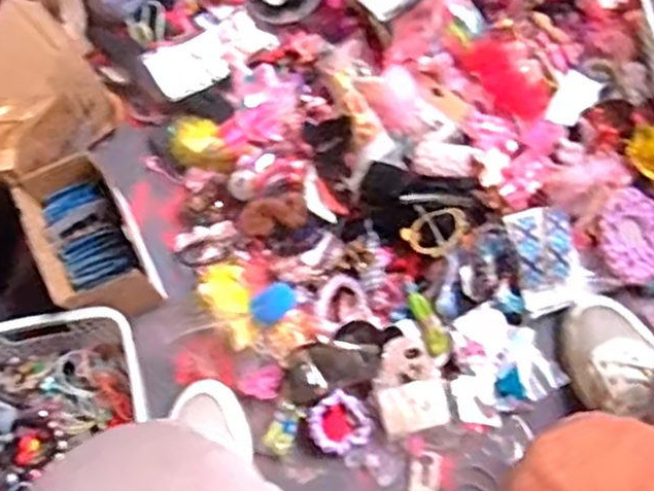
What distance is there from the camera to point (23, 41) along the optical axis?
65.4cm

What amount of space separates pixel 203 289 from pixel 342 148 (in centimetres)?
20.7

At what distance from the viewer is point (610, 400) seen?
0.71 meters

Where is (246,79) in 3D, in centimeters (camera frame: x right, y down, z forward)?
(-9.6, -19.7, 88.1)

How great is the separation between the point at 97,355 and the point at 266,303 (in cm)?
18.4

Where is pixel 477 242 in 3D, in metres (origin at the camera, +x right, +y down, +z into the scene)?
(0.156, -0.003, 0.769)

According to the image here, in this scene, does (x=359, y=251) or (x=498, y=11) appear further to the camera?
(x=498, y=11)

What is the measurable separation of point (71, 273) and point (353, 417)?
0.33 metres

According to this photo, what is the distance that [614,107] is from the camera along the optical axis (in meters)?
0.85

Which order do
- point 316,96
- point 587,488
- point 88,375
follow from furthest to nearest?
point 316,96 > point 88,375 > point 587,488

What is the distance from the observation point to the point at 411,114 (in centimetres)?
77.6

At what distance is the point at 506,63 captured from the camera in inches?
31.37

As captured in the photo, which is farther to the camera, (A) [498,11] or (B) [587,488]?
(A) [498,11]

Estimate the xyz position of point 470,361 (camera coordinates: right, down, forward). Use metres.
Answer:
(0.148, 0.120, 0.766)

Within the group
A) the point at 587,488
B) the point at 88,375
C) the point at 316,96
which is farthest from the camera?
the point at 316,96

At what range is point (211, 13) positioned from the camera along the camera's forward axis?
90.1 cm

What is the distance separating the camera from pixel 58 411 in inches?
29.03

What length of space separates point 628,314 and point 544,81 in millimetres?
269

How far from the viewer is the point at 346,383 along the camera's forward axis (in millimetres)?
759

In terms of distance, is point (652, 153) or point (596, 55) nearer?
point (652, 153)

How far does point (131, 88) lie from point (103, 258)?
244 mm

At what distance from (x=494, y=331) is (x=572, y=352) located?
80 millimetres

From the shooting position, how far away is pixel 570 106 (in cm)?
82.0
